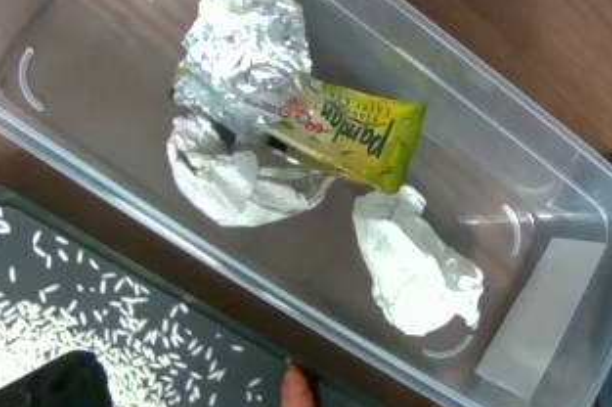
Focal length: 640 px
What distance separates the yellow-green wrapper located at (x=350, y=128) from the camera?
About 32.2 cm.
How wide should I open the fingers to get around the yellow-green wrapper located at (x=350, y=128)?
About 6.8 cm, judging by the image.
